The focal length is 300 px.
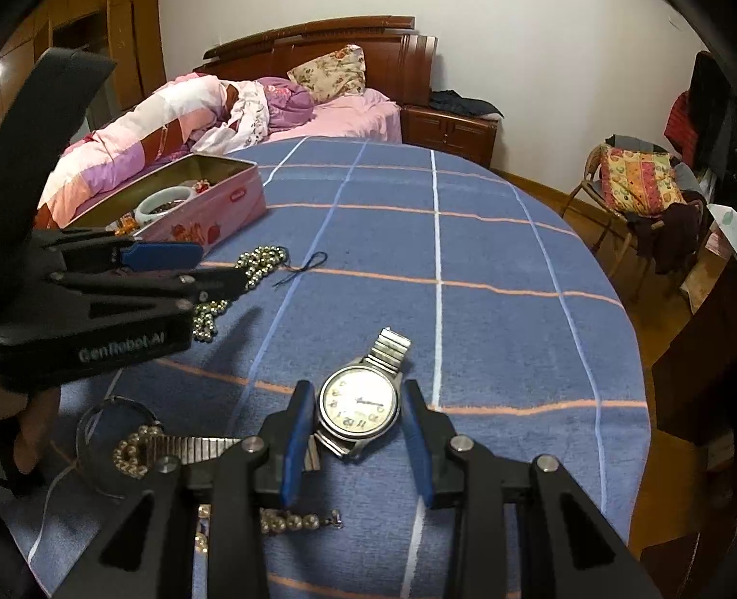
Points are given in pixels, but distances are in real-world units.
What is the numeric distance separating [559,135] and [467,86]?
651 millimetres

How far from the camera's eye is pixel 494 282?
0.19 metres

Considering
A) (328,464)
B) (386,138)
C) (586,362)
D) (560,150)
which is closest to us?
(328,464)

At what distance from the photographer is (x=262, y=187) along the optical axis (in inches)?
9.37

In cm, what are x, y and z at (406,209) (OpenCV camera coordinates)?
(3.3, -7.9, 25.1)

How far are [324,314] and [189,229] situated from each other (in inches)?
5.12

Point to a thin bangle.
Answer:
[103,418]

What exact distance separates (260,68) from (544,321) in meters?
2.31

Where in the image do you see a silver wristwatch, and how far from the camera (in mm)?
[359, 403], 116 mm

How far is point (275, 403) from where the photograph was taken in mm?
129

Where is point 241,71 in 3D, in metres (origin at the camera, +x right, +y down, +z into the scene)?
(-0.910, -1.729, 1.561)

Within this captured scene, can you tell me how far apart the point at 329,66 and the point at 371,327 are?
5.799ft

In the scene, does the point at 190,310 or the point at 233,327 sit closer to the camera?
the point at 190,310

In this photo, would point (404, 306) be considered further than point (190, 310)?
Yes

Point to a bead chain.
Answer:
[294,521]

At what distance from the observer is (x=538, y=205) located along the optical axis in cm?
26.1

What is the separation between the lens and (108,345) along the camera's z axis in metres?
0.06

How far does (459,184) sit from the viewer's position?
0.28m

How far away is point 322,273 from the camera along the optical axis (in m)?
0.19

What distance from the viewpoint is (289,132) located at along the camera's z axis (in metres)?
0.98

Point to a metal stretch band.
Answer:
(194, 449)
